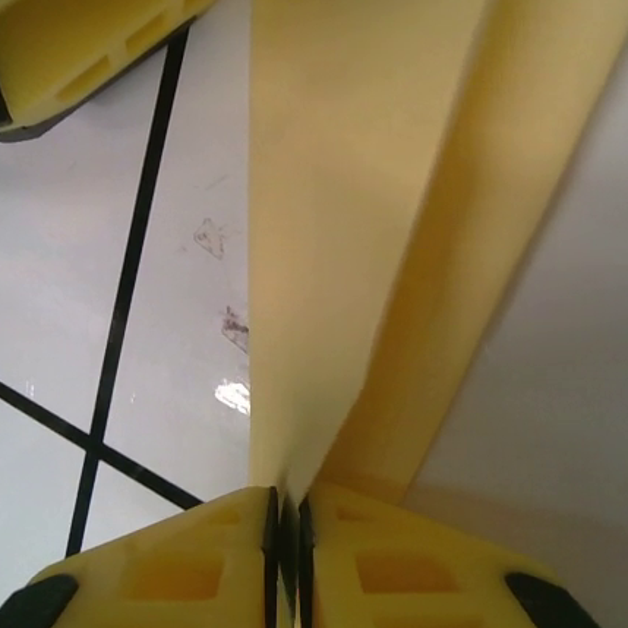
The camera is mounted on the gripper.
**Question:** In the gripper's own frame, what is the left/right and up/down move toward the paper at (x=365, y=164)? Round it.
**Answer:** Right by 1 cm, up by 5 cm

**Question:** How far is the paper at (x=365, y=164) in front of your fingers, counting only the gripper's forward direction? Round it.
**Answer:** 2 cm

